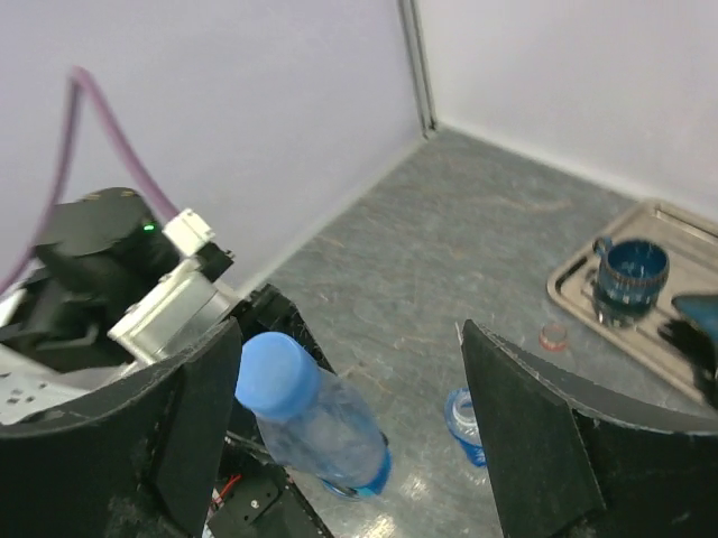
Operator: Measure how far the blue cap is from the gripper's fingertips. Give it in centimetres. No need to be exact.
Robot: Estimated at 4cm.
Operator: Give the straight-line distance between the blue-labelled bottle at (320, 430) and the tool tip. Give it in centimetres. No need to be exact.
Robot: Looks like 8cm.
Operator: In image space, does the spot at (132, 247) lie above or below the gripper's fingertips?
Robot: In the shot, the spot at (132, 247) is above the gripper's fingertips.
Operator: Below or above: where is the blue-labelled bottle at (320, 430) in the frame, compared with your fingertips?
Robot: In the frame, the blue-labelled bottle at (320, 430) is below the fingertips.
